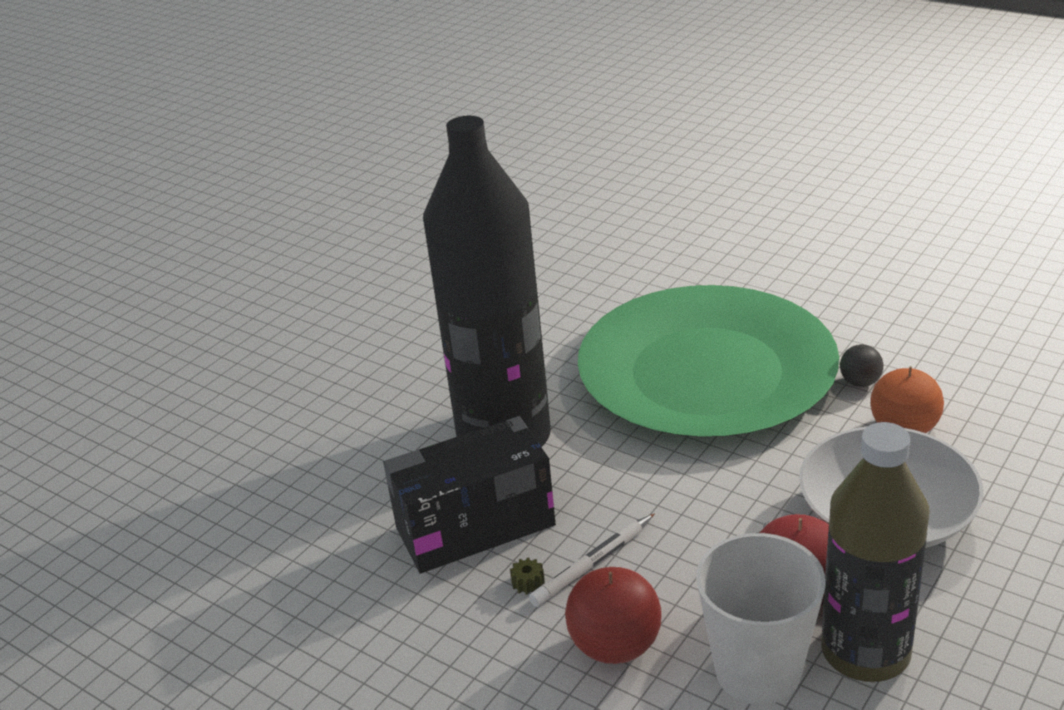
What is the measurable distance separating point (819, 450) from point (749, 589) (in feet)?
0.623

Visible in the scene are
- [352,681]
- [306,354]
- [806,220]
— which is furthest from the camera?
[806,220]

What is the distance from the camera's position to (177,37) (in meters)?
2.107

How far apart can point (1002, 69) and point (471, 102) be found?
0.726 meters

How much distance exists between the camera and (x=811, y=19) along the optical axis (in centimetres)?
193.9

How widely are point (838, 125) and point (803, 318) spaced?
47.4cm

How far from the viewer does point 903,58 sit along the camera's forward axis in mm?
1793

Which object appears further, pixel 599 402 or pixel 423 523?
pixel 599 402

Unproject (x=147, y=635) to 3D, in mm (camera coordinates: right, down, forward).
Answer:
(-304, 222, 1014)

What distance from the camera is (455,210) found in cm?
101.7

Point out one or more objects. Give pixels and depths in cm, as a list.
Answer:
- ball (861, 365): 117.0 cm

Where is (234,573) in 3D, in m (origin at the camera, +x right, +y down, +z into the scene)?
(-0.247, 0.181, 1.063)

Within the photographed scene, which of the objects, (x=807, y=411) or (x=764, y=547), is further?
(x=807, y=411)

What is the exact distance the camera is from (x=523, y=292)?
1064 mm

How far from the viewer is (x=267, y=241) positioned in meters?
1.520

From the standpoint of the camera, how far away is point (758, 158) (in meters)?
1.586

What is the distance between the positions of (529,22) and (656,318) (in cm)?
89.1

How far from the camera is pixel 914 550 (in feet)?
2.787
